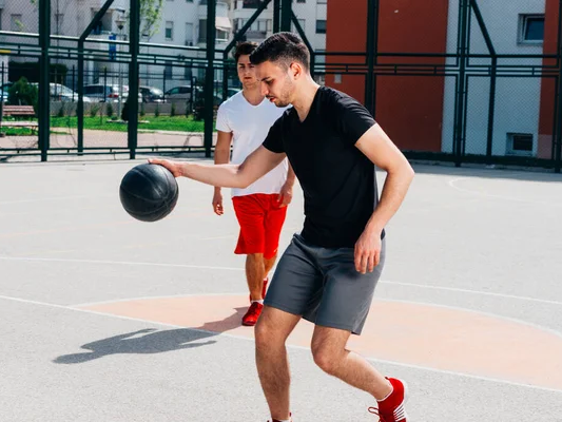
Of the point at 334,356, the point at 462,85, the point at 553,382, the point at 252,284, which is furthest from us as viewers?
the point at 462,85

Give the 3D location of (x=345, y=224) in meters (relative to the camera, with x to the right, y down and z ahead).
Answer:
(0.30, 0.06, 4.92)

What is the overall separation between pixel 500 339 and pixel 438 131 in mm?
23504

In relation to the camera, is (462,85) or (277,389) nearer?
(277,389)

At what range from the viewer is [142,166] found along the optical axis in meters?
5.76

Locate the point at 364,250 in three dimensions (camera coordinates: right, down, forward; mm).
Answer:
(370, 176, 4675)

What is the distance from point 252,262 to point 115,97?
29.2m

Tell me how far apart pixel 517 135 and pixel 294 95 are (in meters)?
25.7

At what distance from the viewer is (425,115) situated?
3064 centimetres

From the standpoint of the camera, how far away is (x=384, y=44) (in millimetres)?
31318

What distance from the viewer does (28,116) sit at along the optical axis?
1090 inches

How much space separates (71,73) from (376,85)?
30.2ft

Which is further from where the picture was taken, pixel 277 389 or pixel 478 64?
pixel 478 64

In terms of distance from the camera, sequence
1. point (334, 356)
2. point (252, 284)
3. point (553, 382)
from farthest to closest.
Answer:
1. point (252, 284)
2. point (553, 382)
3. point (334, 356)

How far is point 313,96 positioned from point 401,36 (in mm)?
26766

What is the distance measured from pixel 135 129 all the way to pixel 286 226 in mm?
12791

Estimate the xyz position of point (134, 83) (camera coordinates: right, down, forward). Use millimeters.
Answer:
(-3550, -3078, 25481)

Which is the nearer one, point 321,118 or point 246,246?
point 321,118

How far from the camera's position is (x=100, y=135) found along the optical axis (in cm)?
3343

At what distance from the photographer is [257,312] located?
7809 mm

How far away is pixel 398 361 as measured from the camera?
6.74 metres

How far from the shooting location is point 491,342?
7.33 m

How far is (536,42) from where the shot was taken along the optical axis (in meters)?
29.4
